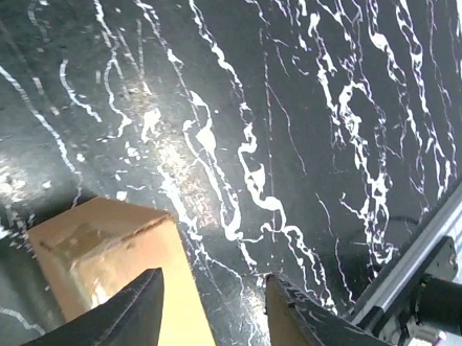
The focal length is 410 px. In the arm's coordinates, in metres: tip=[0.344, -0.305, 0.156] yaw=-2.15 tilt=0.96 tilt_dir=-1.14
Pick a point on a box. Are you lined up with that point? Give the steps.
Box: pixel (94, 248)
Going straight down, the gripper lands at: (148, 259)
Error right in the image: about -0.023 m
Error up in the image: about 0.006 m
Image right, in the arm's axes = (cos(yaw), sin(yaw)) = (cos(-2.15), sin(-2.15)) = (-0.547, -0.837)
Image up, in the arm's axes = (-sin(yaw), cos(yaw)) = (0.837, -0.547)
Move = error right * image right + error up * image up = -0.023 * (-0.547, -0.837) + 0.006 * (0.837, -0.547) = (0.018, 0.016) m
Goal = tip + move = (0.344, -0.305) + (0.018, 0.016) = (0.362, -0.289) m
Length of the move = sqrt(0.018^2 + 0.016^2) = 0.024 m
Lined up (within 0.02 m)? 0.024 >= 0.02, so no
